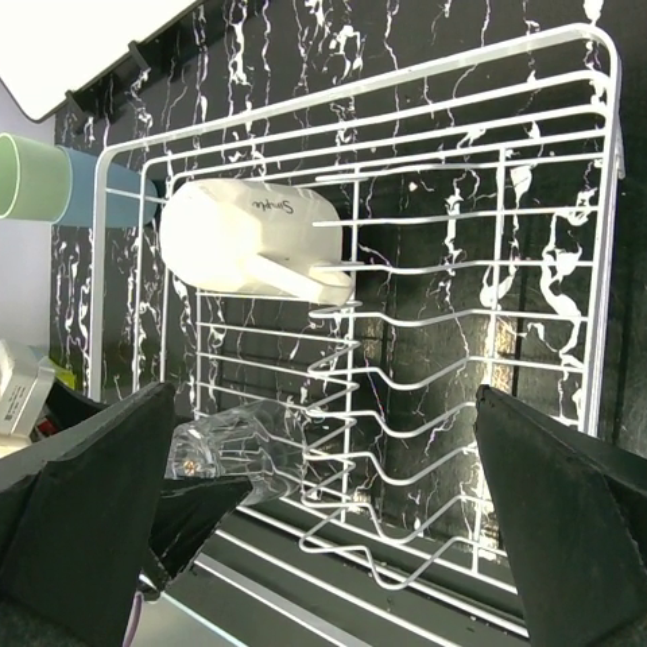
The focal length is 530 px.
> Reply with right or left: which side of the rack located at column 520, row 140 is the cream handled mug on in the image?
left
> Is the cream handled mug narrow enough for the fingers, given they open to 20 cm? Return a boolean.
true
